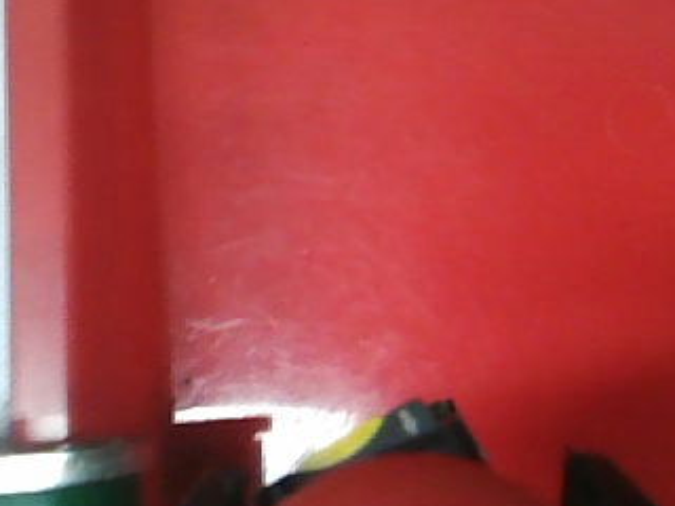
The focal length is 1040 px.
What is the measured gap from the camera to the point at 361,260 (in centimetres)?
24.2

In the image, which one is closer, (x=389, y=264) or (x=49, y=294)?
(x=49, y=294)

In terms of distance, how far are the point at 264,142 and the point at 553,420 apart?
0.093m

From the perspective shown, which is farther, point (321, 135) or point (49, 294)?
point (321, 135)

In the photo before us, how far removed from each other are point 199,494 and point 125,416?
0.412 ft

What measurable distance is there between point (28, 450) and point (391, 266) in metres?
0.095

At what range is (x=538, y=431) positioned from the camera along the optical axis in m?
0.231

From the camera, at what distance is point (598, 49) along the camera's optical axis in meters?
0.241

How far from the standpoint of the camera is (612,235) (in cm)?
23.5

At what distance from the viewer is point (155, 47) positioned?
0.249 meters

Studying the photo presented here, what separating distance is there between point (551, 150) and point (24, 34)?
119 millimetres

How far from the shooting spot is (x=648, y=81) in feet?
0.784

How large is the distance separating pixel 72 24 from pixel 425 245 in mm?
91

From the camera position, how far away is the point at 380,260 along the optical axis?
241 millimetres

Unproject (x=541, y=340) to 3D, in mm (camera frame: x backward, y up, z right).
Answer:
(-234, -20, 46)

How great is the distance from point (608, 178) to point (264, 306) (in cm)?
8.5

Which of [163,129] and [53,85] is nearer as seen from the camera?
[53,85]

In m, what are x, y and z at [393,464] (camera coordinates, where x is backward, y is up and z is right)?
(-0.095, -0.019, 0.005)

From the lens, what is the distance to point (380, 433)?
6.22 inches

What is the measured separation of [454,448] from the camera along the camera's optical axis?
0.124m

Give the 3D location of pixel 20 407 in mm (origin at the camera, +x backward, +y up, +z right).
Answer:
(-210, -31, -63)
